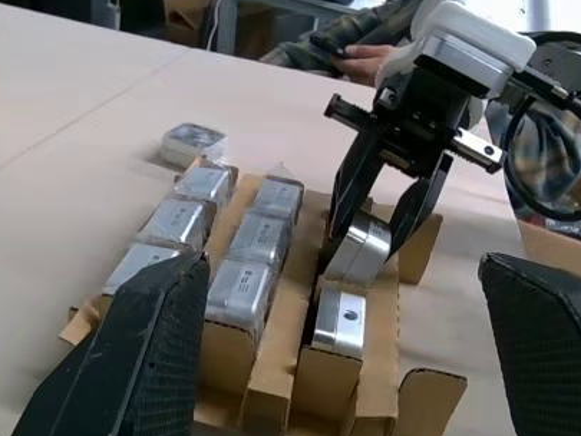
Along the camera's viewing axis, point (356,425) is 22.5 cm out.
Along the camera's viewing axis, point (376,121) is 30.8 cm out.
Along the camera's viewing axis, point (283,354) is 24.4 cm out.
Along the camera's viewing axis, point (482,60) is 26.4 cm out.
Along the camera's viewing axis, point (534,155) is 80.0 cm out.
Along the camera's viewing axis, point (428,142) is 30.7 cm out.
